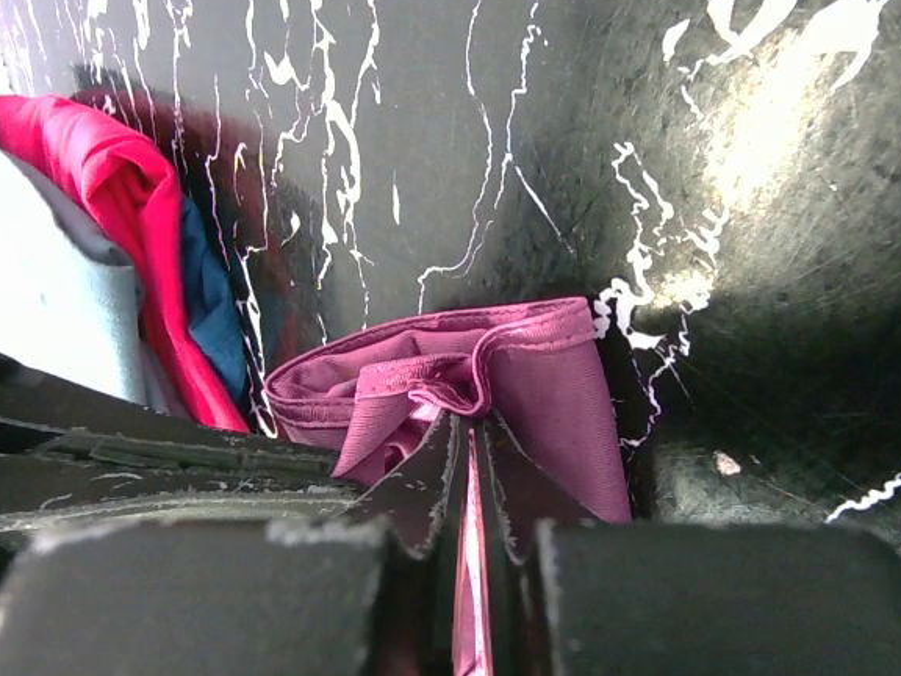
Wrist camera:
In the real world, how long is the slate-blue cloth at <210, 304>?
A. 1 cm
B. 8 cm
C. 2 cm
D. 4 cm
B. 8 cm
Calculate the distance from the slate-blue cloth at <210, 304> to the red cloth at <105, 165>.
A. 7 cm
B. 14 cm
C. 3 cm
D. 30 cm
A. 7 cm
